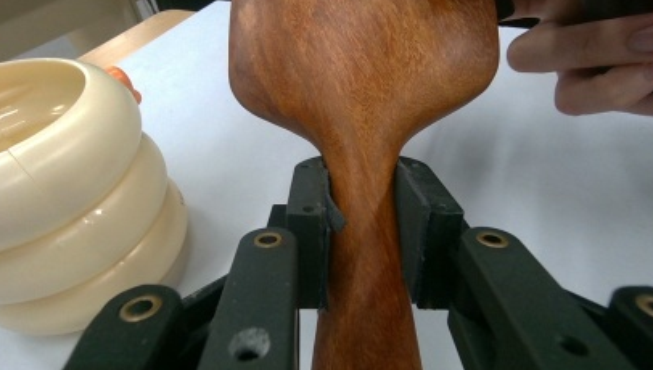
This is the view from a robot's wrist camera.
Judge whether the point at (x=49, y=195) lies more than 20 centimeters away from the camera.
No
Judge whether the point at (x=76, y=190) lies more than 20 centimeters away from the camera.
No
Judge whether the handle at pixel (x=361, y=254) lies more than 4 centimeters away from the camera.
Yes
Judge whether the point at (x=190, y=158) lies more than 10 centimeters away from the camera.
Yes
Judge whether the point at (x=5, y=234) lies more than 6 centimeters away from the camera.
Yes
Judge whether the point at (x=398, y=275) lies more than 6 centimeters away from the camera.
Yes
